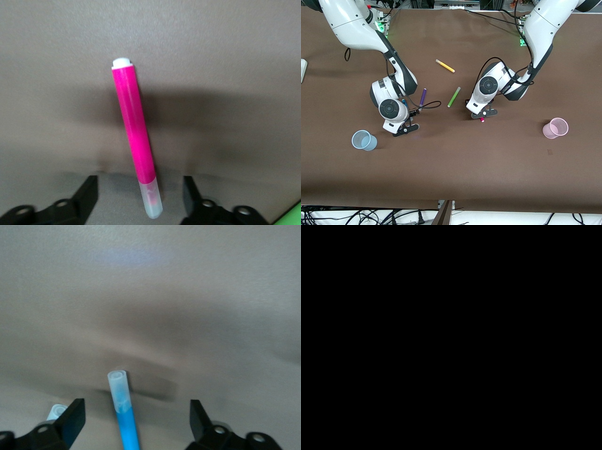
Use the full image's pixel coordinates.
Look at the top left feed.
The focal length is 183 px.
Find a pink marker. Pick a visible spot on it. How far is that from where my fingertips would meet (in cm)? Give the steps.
Where the fingertips would meet: at (140, 183), depth ≈ 16.4 cm
Pink marker: at (134, 132), depth ≈ 13.6 cm
Forward = object depth - fingertip depth = 13.6 - 16.4 = -2.8 cm
Right of the fingertips ≈ -0.3 cm
Down from the fingertips ≈ -4.9 cm
Total distance = √(forward² + right² + down²) = √((-2.8)² + (-0.3)² + (-4.9)²) = 5.7 cm
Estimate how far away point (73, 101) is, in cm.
14.4
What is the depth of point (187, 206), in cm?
13.1
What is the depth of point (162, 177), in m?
0.166
